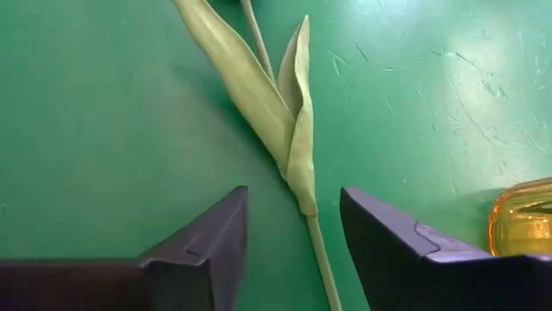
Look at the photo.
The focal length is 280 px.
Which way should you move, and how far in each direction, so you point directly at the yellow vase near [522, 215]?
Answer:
Move 92 mm to the right and 9 mm down.
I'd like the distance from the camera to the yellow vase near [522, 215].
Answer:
Around 115 mm.
